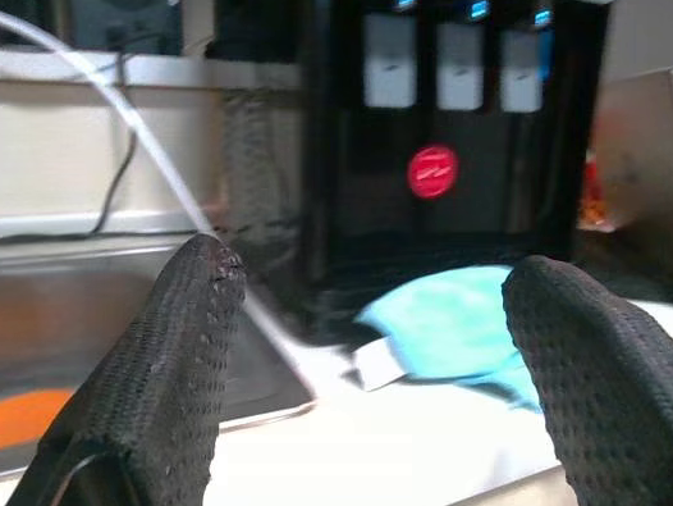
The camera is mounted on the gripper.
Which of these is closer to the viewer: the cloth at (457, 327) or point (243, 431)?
Point (243, 431)
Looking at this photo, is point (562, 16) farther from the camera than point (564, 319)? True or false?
True
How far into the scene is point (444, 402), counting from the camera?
32.4 cm
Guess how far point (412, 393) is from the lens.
33.3 cm
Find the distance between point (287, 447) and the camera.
28.5 cm
